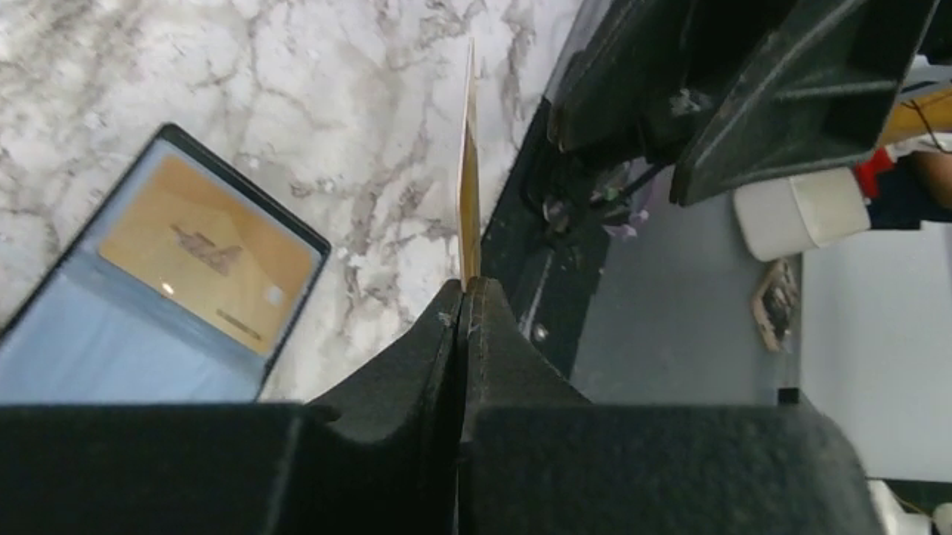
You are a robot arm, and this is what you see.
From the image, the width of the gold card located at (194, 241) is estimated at 0.055m.
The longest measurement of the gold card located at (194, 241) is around 0.087m.
